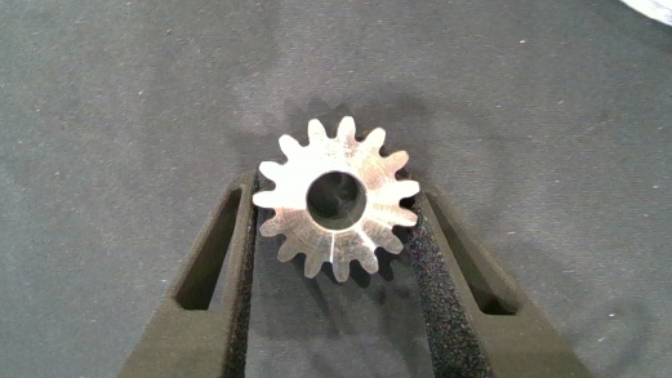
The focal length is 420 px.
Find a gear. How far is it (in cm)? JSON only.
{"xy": [354, 174], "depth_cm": 10.2}
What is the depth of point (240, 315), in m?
0.080
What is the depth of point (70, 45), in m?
0.127
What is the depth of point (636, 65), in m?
0.126
